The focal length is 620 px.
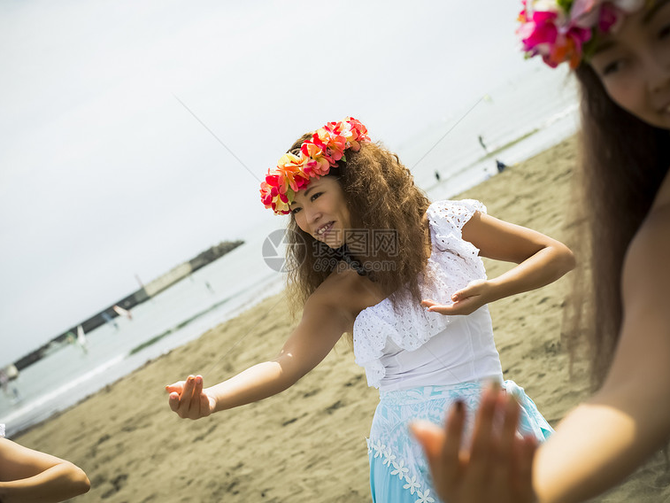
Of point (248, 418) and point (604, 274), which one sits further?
point (248, 418)

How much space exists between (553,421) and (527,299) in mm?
2864

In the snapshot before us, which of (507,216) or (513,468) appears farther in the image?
(507,216)

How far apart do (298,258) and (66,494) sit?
59.2 inches

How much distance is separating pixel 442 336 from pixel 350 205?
2.53ft

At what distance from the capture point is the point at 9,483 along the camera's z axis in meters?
2.24

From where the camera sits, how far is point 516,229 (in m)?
2.82

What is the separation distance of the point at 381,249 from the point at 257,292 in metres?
16.7

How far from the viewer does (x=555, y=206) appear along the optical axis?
9.94m

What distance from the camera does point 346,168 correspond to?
314 centimetres

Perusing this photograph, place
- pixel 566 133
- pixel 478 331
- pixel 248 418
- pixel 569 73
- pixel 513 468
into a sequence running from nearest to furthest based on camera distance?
pixel 513 468, pixel 569 73, pixel 478 331, pixel 248 418, pixel 566 133

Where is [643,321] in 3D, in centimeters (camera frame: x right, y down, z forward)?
(51, 11, 103)

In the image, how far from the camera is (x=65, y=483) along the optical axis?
235 centimetres

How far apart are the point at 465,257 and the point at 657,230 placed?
1709 mm

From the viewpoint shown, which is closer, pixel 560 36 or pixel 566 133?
pixel 560 36

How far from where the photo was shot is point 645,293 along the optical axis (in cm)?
106

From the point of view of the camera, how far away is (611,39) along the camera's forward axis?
1.15 m

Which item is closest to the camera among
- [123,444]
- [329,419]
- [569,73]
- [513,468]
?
[513,468]

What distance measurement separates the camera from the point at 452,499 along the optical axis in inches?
35.3

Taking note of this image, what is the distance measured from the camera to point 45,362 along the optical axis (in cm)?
3814

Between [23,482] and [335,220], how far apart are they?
1.67 meters

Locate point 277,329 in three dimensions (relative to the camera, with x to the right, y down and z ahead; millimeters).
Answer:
(-1099, 1495, 11820)

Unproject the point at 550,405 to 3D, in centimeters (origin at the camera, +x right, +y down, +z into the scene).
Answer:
(164, 117, 472)
